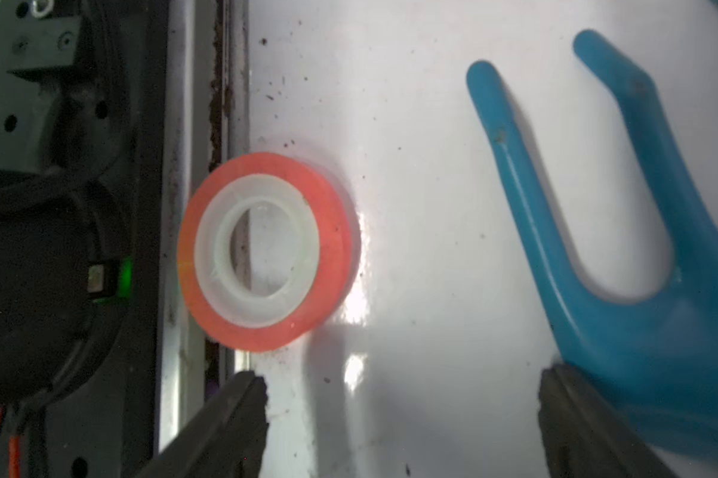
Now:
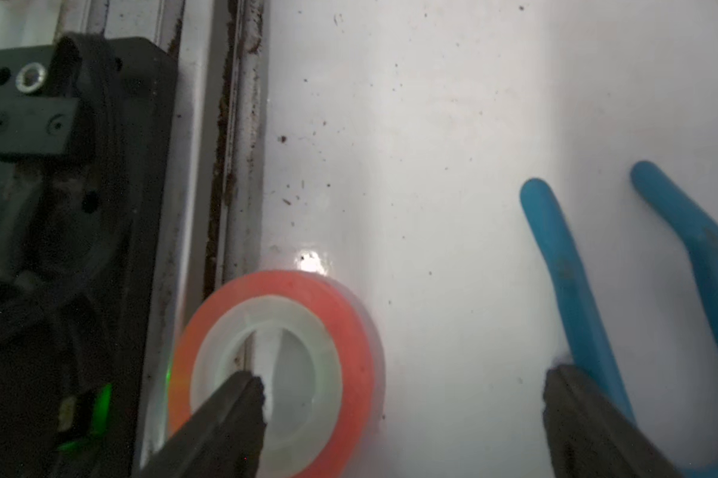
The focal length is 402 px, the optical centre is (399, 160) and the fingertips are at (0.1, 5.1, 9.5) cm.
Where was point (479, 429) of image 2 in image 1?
[445, 279]
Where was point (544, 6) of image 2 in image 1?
out of view
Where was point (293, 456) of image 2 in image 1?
[281, 304]
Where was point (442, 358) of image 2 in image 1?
[410, 221]
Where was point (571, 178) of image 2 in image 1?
[529, 47]
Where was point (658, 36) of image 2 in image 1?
out of view
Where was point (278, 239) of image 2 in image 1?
[264, 131]
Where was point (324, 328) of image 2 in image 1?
[303, 198]
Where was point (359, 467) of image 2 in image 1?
[339, 315]
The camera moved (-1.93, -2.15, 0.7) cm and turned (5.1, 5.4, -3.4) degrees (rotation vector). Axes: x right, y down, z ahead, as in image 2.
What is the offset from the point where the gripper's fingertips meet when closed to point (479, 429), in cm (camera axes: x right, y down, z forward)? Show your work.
Match in image 1: (445, 279)
Lens distortion: small
Corrected for the turn = (445, 279) rotated by (-5.1, -5.4, 3.4) degrees = (399, 320)
Shift in y = 320 − 429 = -109 px
Pixels from centre = 320 − 160 = 160 px
Depth = (focal length × move down − pixels from centre × move ahead) ÷ shift = (402 × (-2.15) − 160 × 0.7) ÷ (-109) = (-864.3 − 112) ÷ (-109) = -976.3 ÷ (-109) = 9.0 cm
Right of the camera ≈ 1.8 cm
Down from the camera ≈ 5.6 cm
From the fingertips = (right, down, depth) − fingertips = (1.8, 5.6, 9.0) − (0.1, 5.1, 9.5) = (1.7, 0.5, -0.5) cm
Is that point where the fingertips would close? yes
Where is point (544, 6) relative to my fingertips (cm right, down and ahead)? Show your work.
Match in image 1: out of view, so can't triangulate
Estimated depth ≈ 12.1 cm
Right of the camera ≈ 4.4 cm
Down from the camera ≈ -4.3 cm
From the fingertips = (right, down, depth) − fingertips = (4.4, -4.3, 12.1) − (0.1, 5.1, 9.5) = (4.3, -9.4, 2.6) cm
Is that point where the fingertips would close? no
